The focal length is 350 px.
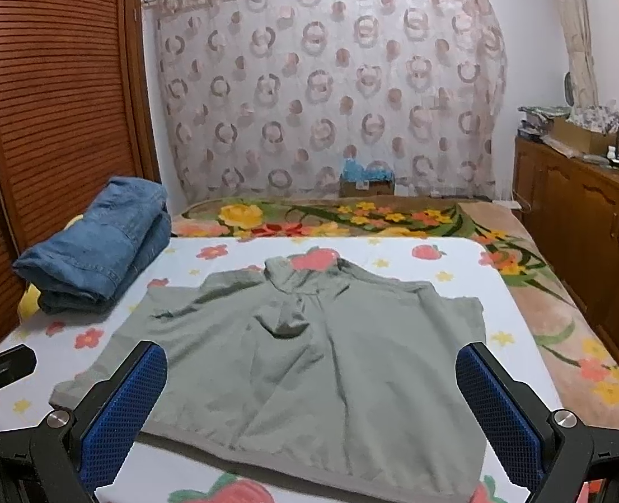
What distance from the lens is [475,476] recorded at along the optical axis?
129mm

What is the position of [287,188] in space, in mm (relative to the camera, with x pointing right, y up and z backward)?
(-139, 405, -2233)

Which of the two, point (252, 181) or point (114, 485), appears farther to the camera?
point (252, 181)

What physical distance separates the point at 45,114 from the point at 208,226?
0.744 metres

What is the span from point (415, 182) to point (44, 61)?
199.4 cm

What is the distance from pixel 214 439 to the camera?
16.5cm

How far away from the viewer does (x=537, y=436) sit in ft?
0.200

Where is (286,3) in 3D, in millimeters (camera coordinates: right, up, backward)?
(-137, 1535, -1760)

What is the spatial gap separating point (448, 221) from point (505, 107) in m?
1.152

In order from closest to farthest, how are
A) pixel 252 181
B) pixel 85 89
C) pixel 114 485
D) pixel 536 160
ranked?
pixel 114 485 < pixel 85 89 < pixel 536 160 < pixel 252 181

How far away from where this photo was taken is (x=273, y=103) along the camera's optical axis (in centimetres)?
203.4

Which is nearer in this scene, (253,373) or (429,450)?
(429,450)

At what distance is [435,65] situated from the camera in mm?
1750

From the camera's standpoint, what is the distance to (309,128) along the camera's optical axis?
2.062 metres

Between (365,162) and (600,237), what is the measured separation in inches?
55.63

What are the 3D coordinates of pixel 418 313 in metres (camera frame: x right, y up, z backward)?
(0.085, -0.049, -0.261)

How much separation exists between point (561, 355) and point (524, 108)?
176.9 cm

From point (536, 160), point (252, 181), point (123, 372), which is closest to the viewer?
point (123, 372)

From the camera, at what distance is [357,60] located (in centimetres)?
184.5

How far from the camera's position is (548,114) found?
4.824ft

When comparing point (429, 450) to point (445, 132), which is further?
point (445, 132)

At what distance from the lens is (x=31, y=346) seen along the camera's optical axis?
0.238 m

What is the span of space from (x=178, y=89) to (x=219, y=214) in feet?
4.137
